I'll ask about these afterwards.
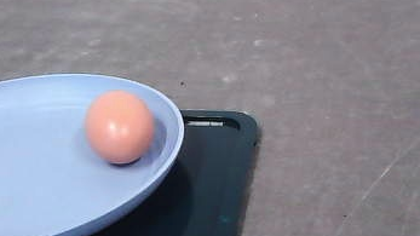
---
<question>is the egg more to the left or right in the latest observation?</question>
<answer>left</answer>
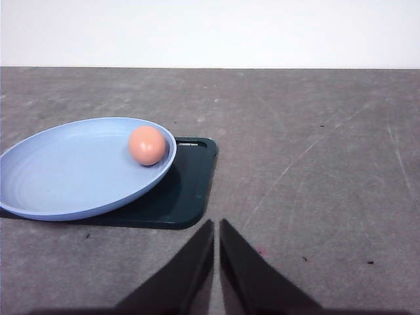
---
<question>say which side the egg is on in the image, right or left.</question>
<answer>left</answer>
